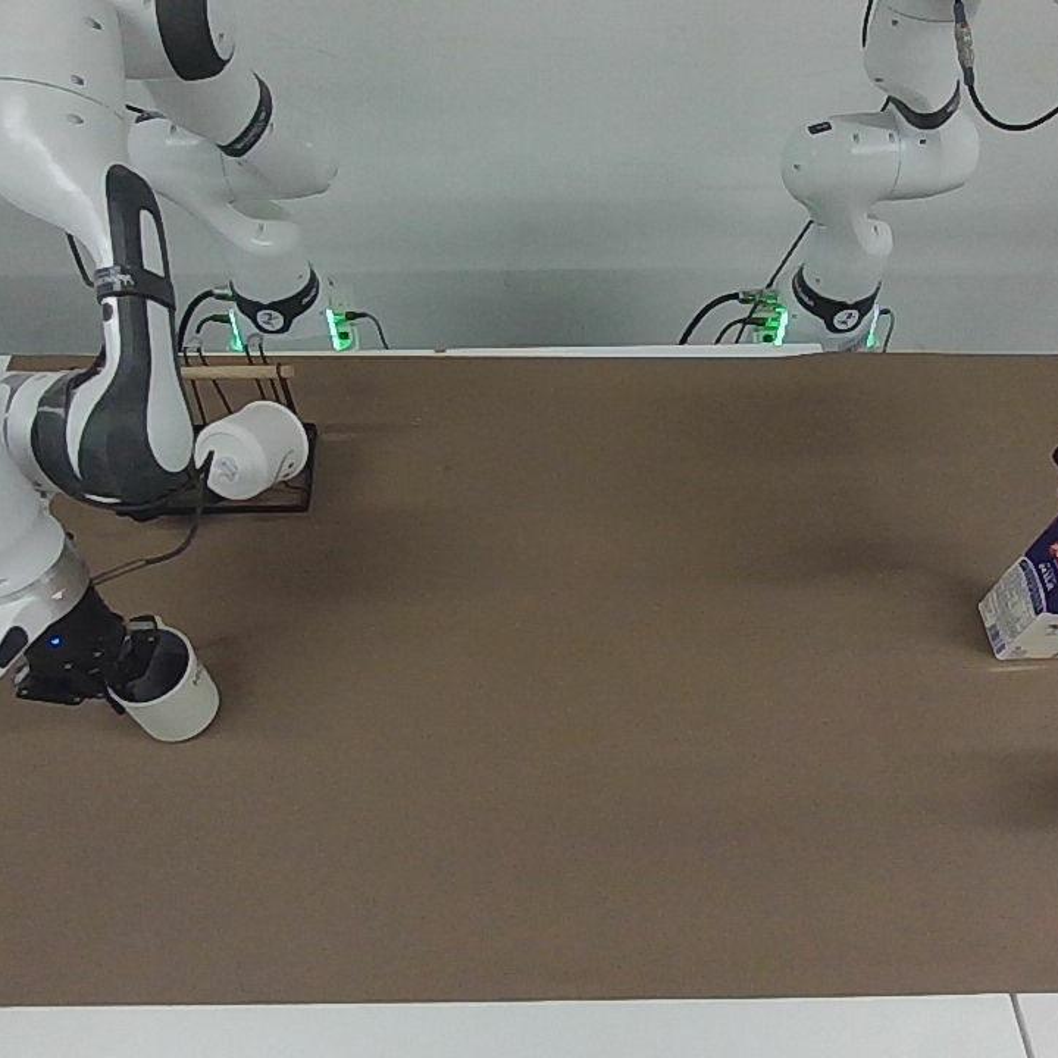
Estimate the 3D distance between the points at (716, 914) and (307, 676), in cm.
47.5
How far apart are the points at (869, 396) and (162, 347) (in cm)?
88.1
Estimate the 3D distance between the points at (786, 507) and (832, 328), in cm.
36.2
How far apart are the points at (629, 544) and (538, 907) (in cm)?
42.0
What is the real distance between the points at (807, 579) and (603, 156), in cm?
101.9
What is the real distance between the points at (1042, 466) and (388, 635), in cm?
83.8
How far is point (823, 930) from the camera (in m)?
0.820
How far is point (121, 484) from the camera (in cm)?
68.1
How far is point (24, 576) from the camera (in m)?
0.679
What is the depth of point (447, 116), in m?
1.609
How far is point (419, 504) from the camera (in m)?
1.099
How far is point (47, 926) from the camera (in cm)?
80.7
